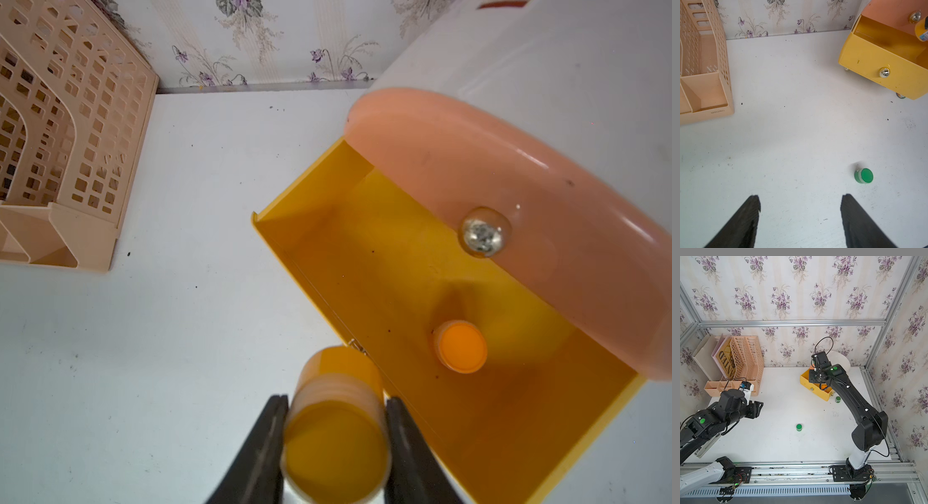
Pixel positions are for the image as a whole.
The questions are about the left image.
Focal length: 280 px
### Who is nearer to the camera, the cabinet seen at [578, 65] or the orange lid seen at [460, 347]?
The cabinet is the nearer one.

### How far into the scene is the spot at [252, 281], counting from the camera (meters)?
Maybe 0.372 meters.

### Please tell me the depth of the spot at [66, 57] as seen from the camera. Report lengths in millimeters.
It's 343 millimeters away.

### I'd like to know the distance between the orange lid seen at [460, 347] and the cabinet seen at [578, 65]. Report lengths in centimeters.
Around 15.8 centimeters.

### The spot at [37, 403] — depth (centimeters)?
It's about 38.0 centimeters away.

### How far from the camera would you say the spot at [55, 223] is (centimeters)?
The spot at [55, 223] sits about 33.3 centimeters away.

